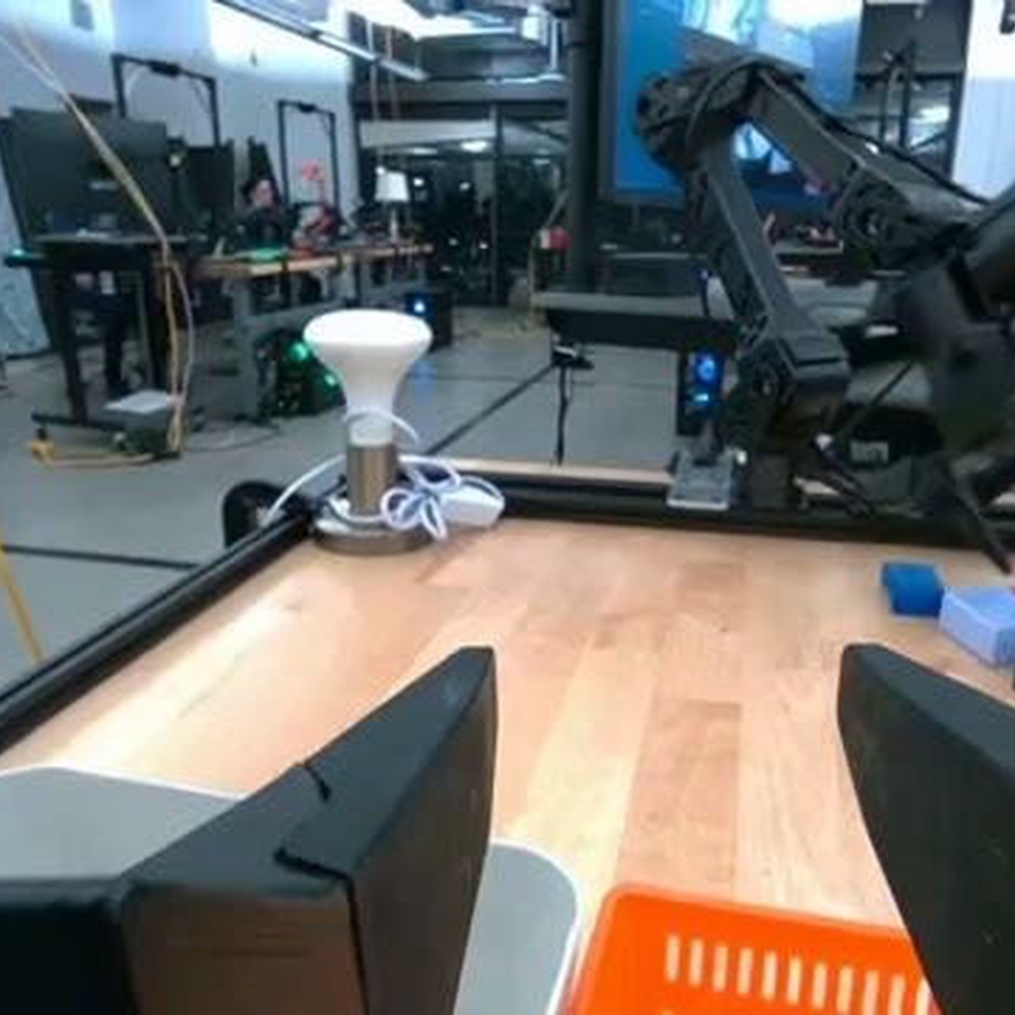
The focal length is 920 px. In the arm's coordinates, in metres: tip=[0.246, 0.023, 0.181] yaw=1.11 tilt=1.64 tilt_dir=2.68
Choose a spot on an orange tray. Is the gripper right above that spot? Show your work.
Orange tray: pixel (689, 954)
Spot straight below the gripper: below the picture
Error right in the picture: about 0.022 m
Error up in the picture: about 0.113 m
Picture right, in the arm's axes = (cos(yaw), sin(yaw)) = (cos(1.11), sin(1.11)) = (0.445, 0.896)
Picture up, in the arm's axes = (-sin(yaw), cos(yaw)) = (-0.896, 0.445)
Move = error right * picture right + error up * picture up = 0.022 * (0.445, 0.896) + 0.113 * (-0.896, 0.445) = (-0.091, 0.070) m
New position = tip + move = (0.246, 0.023) + (-0.091, 0.070) = (0.155, 0.093) m
Distance to move = sqrt((-0.091)^2 + 0.070^2) = 0.115 m
Lined up (within 0.02 m)? 0.115 >= 0.02, so no
